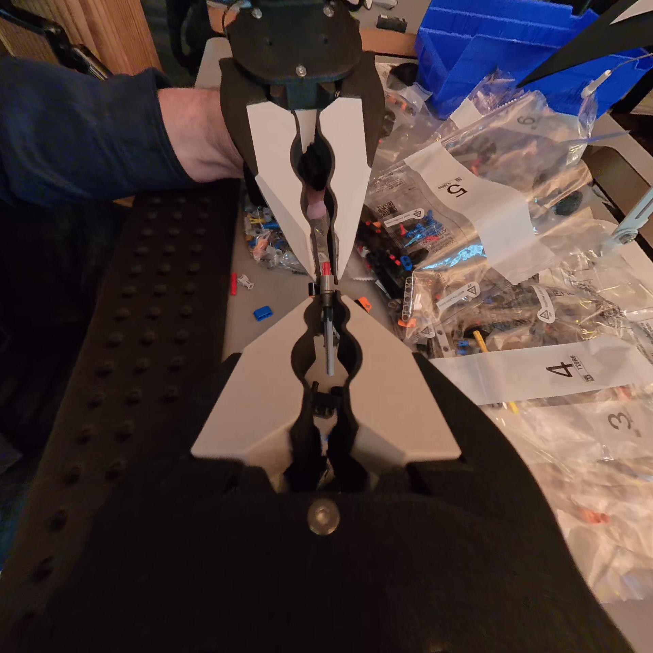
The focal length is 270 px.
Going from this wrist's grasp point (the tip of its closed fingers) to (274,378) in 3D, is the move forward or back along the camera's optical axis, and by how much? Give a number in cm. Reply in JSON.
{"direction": "back", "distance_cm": 6.9}

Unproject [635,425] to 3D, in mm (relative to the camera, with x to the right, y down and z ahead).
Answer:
(226, 73, 200)

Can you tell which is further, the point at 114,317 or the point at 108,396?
the point at 114,317

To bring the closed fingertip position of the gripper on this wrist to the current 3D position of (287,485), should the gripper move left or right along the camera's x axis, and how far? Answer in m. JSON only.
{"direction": "left", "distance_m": 0.027}

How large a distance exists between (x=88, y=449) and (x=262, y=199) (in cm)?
20.4

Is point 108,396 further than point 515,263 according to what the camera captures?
No

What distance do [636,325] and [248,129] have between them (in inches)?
14.45

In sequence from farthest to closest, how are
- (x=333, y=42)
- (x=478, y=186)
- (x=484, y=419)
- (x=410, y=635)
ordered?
(x=478, y=186), (x=333, y=42), (x=484, y=419), (x=410, y=635)

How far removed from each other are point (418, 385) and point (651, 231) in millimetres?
522

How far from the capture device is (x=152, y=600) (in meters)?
0.040

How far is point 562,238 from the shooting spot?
22.1 cm

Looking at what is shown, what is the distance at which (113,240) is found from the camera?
38.5cm

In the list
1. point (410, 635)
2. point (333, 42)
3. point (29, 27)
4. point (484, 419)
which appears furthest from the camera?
point (29, 27)

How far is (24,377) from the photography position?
281 millimetres

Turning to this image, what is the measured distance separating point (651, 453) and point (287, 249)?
1.072 ft

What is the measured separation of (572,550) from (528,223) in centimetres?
22.7

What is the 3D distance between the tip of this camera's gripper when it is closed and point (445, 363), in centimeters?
13.6

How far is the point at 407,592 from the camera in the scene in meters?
0.041

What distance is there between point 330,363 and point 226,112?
147mm

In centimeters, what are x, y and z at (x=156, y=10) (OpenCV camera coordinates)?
(-134.7, -251.2, 217.7)

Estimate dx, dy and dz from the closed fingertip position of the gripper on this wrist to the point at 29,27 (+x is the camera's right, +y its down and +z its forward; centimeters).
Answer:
(-36.9, -35.6, 18.8)

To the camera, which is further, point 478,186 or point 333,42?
point 478,186

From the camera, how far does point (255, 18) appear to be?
0.151 m

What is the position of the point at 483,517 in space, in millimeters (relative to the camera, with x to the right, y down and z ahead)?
(30, 37, 53)

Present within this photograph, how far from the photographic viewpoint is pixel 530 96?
0.888 ft

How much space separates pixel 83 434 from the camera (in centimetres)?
17.2

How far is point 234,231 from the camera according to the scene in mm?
285
